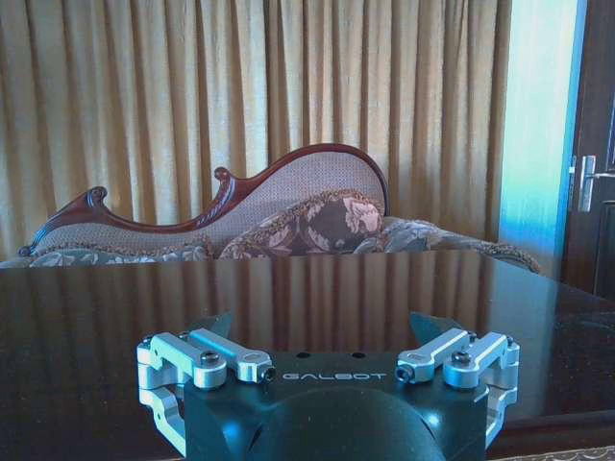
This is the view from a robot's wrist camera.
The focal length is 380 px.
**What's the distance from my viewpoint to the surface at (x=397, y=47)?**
2.35 m.

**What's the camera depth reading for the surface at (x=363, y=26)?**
2.31 m.

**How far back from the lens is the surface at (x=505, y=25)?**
2.40 m.

